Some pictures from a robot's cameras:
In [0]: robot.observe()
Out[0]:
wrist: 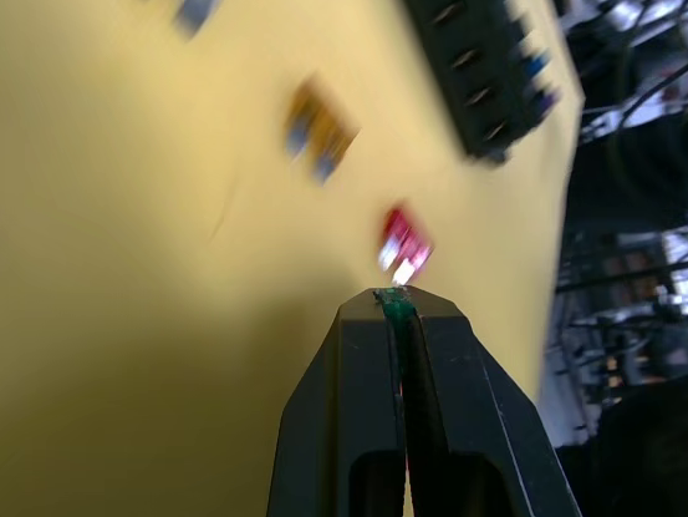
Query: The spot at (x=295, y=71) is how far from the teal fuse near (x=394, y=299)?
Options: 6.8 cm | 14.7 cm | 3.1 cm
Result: 6.8 cm
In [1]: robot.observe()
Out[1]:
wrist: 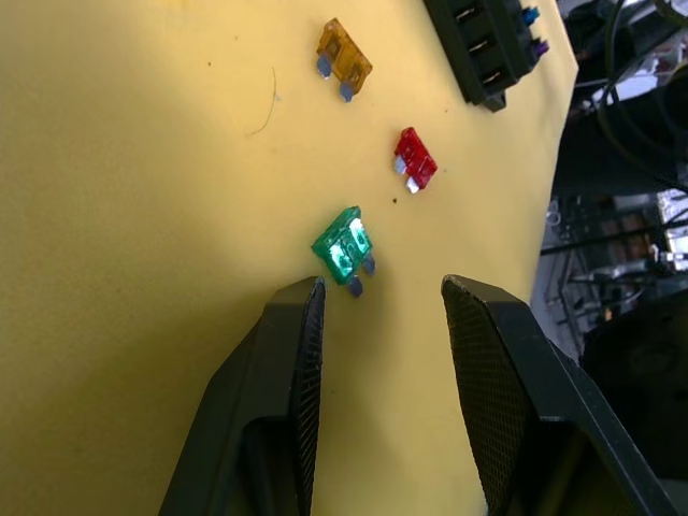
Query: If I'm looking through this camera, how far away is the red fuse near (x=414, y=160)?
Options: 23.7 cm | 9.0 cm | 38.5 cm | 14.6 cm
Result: 14.6 cm
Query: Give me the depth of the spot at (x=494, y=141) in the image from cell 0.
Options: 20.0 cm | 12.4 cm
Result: 20.0 cm
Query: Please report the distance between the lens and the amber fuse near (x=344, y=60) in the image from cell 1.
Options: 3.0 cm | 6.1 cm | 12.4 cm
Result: 12.4 cm
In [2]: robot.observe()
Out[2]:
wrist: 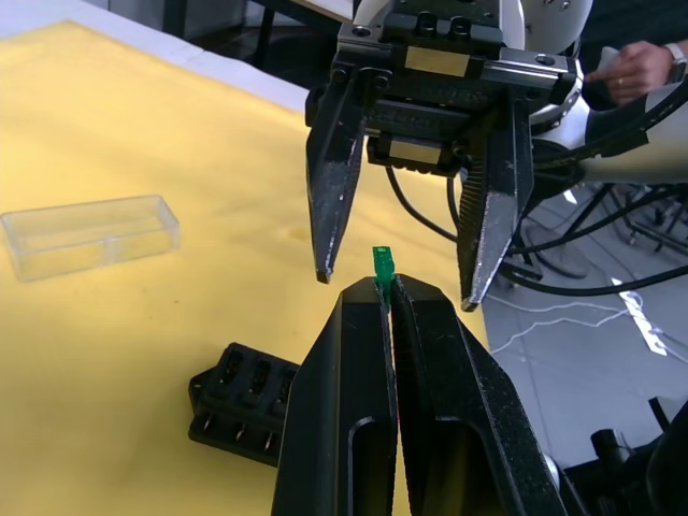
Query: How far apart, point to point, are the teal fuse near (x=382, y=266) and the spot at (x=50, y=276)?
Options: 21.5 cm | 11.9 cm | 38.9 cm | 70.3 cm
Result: 21.5 cm
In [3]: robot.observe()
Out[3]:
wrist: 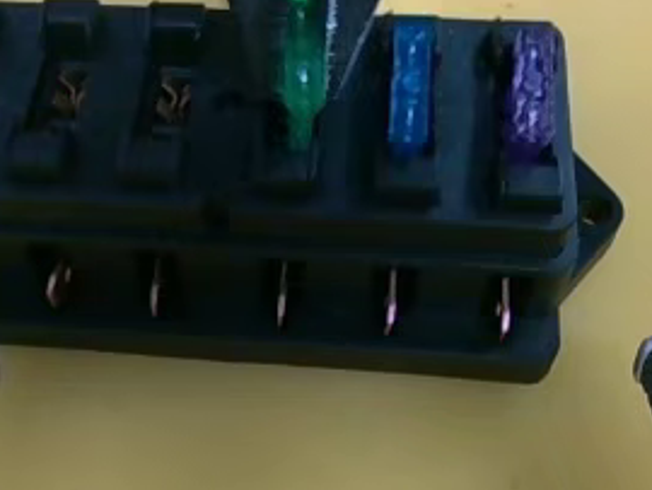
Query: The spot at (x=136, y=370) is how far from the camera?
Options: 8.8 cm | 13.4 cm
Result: 13.4 cm
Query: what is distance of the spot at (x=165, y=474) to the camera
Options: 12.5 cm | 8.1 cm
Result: 12.5 cm
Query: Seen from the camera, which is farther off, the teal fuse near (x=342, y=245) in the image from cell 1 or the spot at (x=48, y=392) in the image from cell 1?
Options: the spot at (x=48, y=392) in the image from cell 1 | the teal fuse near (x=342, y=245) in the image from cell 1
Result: the teal fuse near (x=342, y=245) in the image from cell 1
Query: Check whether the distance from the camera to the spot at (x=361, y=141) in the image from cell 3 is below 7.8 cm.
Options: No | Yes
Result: No
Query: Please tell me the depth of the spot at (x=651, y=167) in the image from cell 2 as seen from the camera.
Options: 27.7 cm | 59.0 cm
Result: 27.7 cm
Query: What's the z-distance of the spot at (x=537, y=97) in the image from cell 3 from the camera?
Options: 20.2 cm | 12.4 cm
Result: 12.4 cm
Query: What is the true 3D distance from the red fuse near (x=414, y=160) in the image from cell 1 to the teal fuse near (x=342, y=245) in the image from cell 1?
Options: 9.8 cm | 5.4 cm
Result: 5.4 cm
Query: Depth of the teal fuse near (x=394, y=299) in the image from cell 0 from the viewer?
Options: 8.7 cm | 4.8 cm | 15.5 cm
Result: 8.7 cm
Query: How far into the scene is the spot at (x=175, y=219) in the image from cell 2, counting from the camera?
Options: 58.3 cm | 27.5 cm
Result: 27.5 cm
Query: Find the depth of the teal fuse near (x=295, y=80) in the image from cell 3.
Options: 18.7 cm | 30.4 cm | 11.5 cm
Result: 11.5 cm
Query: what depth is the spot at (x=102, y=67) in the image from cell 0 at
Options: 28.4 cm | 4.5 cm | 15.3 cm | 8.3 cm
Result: 8.3 cm
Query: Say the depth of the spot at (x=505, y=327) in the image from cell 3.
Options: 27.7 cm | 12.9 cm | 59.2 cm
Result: 12.9 cm
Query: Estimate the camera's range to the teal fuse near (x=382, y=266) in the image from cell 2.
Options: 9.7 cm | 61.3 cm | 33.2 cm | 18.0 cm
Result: 9.7 cm
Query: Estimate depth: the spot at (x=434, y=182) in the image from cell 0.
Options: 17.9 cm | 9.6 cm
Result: 17.9 cm
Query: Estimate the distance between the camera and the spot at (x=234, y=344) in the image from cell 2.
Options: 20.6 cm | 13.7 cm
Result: 20.6 cm
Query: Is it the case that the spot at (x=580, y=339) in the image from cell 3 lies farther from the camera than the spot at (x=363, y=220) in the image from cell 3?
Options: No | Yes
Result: Yes
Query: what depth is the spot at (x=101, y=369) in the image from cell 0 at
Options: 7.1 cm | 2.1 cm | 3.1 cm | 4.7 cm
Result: 7.1 cm
